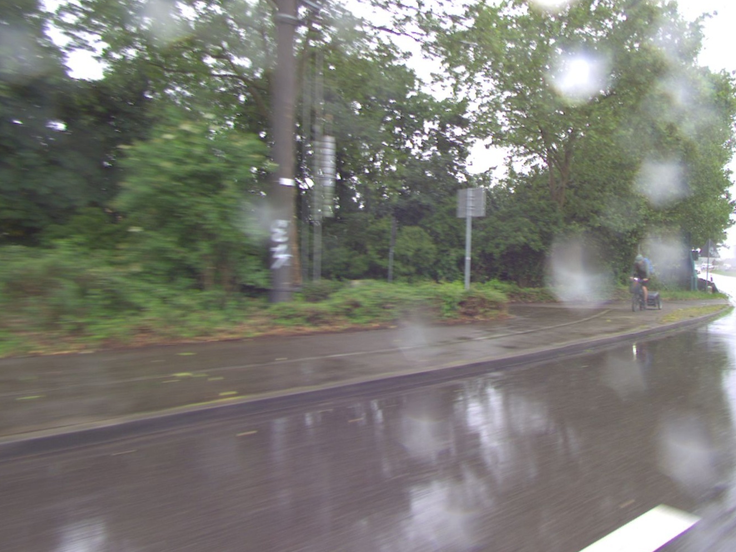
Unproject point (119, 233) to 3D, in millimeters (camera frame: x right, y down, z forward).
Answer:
(-6872, -1139, 15910)

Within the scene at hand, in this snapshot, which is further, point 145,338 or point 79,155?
point 79,155

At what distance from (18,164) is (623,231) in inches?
1028

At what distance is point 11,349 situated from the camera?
308 inches

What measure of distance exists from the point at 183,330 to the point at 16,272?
8.18ft

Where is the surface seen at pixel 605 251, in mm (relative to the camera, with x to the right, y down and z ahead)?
(12470, -1225, 28012)

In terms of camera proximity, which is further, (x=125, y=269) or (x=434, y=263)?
(x=434, y=263)

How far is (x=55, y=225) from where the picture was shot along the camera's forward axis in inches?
610

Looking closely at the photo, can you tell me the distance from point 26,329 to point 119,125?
43.8 ft

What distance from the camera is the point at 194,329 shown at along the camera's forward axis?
9.25 metres

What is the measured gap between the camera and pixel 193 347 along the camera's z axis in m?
8.86

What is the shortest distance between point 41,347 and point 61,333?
0.44 metres

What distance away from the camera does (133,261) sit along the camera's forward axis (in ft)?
33.5

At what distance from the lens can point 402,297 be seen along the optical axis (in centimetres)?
1204

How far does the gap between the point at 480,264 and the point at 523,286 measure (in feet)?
7.02

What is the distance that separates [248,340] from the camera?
960cm

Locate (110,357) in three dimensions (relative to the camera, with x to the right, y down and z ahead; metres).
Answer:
(-3.40, 1.04, 7.65)

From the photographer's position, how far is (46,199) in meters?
16.8

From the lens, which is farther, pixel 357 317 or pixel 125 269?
pixel 357 317

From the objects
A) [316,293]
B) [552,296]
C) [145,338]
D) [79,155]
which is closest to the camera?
[145,338]

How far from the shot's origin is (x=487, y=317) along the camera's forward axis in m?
13.8

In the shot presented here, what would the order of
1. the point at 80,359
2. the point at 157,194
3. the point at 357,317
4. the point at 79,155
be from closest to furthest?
the point at 80,359 → the point at 157,194 → the point at 357,317 → the point at 79,155

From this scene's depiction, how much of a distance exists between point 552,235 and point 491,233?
2.53 metres
